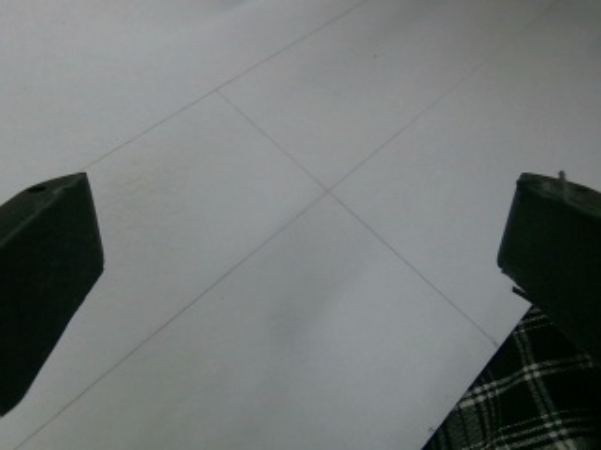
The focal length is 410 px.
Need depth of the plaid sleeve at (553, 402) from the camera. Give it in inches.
7.0 in
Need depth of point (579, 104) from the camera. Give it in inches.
10.6 in
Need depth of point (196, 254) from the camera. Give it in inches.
7.5 in
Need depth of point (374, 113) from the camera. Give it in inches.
9.6 in
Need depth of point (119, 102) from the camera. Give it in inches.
8.9 in
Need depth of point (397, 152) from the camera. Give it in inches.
9.2 in
